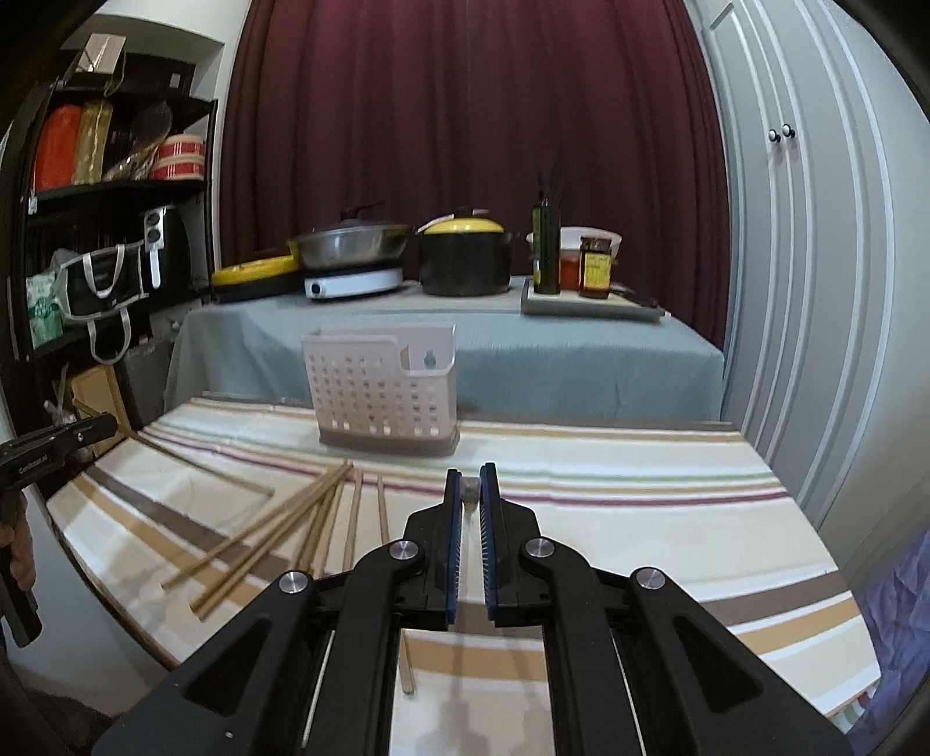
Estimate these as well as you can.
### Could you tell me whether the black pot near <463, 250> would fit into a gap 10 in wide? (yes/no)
yes

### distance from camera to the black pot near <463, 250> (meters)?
About 0.711 m.

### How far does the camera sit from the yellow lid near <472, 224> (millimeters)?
It's about 705 mm away.

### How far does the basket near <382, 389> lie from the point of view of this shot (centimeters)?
About 39.5 cm from the camera.

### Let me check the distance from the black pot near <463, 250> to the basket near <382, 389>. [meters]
0.440 m

